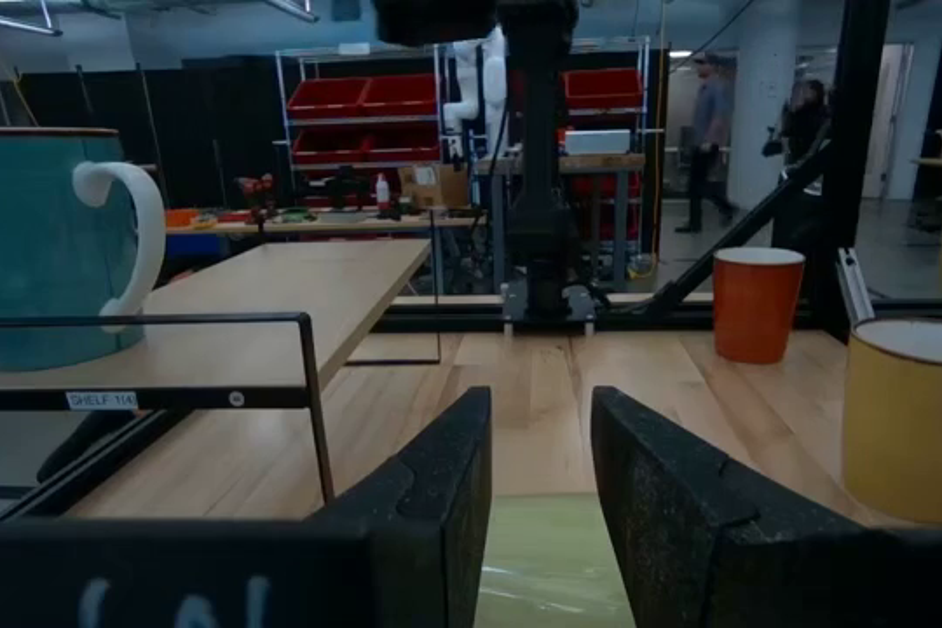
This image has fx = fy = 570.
To get the yellow-patterned mug @ column 935, row 393 sliding toward the white handle @ column 95, row 175, which side of it do I hit, right or left, camera view?
Right.
The yellow-patterned mug @ column 935, row 393 should sit in the middle of the final image. Adding canvas is not allowed, only trimming: which side, left or right?
Left.
Suppose the planner mirrors the frame horizontally. Which side, right or left, holds the teal mug @ column 51, row 252?
Right.
